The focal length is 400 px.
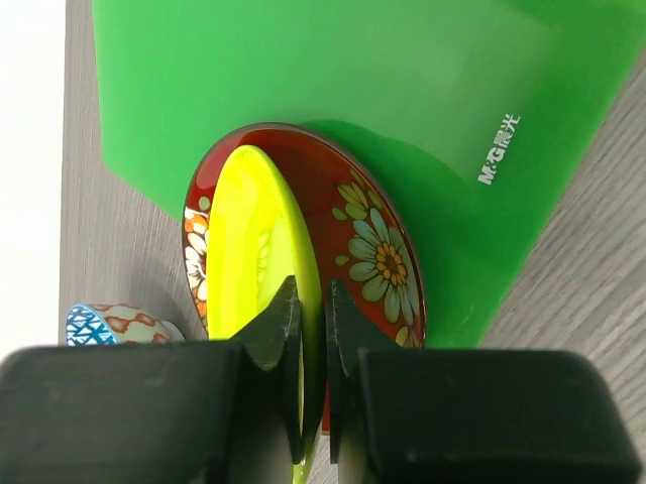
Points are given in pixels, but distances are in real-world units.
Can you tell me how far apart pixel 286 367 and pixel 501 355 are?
0.152 ft

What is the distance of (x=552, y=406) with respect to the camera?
0.031 meters

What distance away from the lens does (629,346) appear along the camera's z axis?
0.425 ft

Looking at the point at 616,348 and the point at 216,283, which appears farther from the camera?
the point at 216,283

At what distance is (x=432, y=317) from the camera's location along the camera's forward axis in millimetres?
171

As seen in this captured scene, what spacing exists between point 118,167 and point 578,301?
31.6cm

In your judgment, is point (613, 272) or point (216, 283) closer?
point (613, 272)

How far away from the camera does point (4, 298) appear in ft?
1.420

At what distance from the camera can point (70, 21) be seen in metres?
0.311

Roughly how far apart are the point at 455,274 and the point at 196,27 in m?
0.191

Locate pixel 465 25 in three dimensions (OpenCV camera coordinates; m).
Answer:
(0.049, -0.075, 0.136)

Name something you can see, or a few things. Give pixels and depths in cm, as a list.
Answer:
- red patterned plate [379, 252]: 15.0 cm
- green plate [264, 252]: 19.1 cm

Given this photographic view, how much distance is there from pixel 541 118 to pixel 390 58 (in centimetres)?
6.2

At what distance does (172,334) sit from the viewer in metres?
0.295

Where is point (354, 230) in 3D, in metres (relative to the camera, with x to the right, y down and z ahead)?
(0.012, -0.004, 0.153)

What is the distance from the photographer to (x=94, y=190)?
347 millimetres

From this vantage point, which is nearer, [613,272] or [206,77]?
[613,272]

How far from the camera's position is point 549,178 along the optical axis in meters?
0.132
